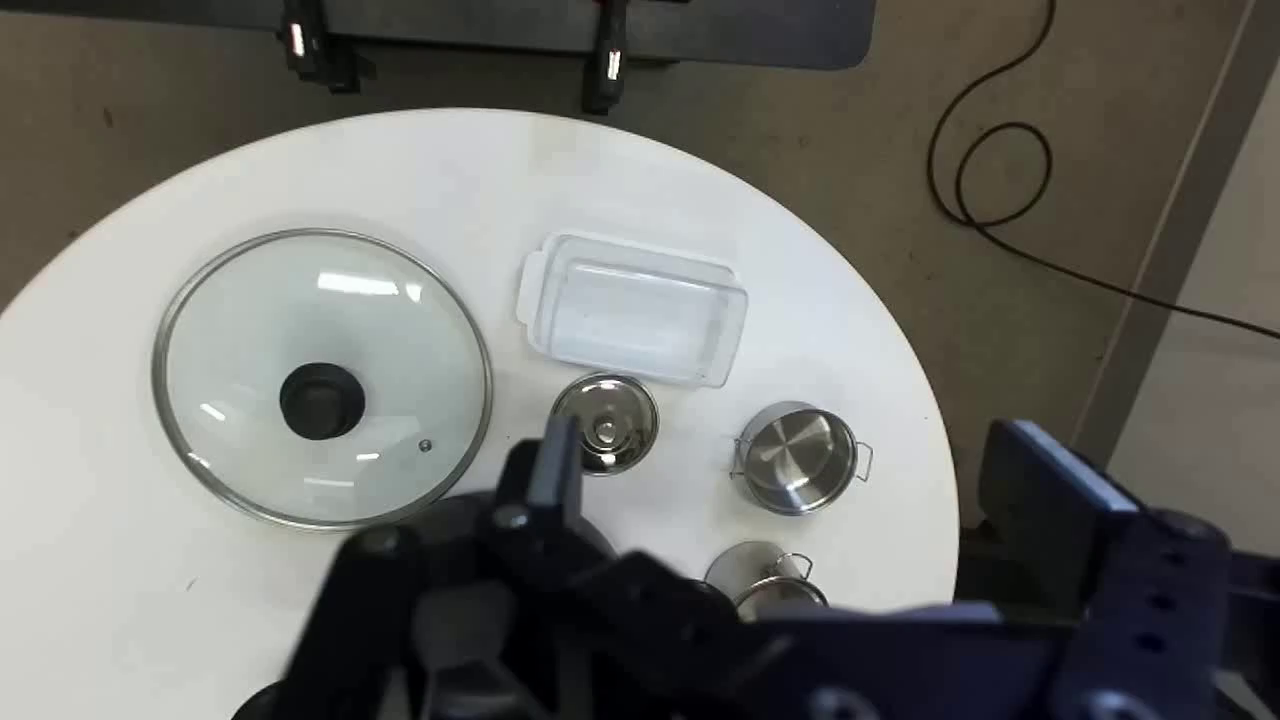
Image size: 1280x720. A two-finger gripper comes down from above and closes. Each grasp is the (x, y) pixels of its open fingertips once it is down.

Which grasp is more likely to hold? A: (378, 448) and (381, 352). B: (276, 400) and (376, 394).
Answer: B

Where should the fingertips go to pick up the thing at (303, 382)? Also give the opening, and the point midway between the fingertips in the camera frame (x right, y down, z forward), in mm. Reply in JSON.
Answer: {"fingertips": [[277, 365], [372, 426]], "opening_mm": 79, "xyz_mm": [-233, 26, 540]}

